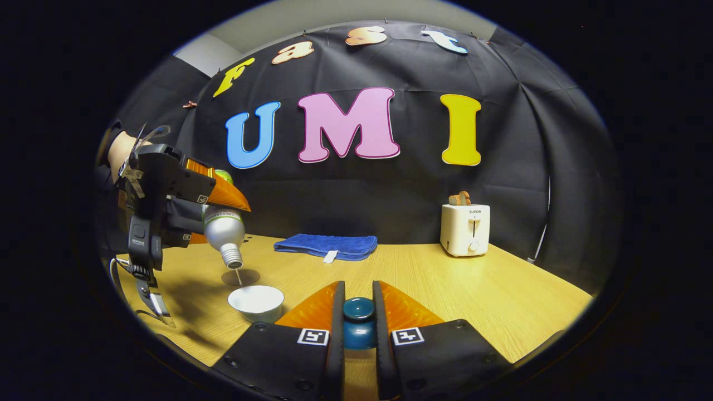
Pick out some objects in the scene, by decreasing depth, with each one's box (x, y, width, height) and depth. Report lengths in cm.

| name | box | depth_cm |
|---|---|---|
| blue letter U | [225, 101, 55, 68] | 66.2 |
| pink letter M | [298, 87, 102, 76] | 54.6 |
| blue towel | [274, 234, 104, 27] | 54.3 |
| yellow letter I | [440, 94, 41, 72] | 51.9 |
| bread slice | [448, 191, 23, 15] | 50.4 |
| white toaster | [440, 204, 50, 52] | 42.0 |
| white bowl | [228, 285, 56, 38] | 18.3 |

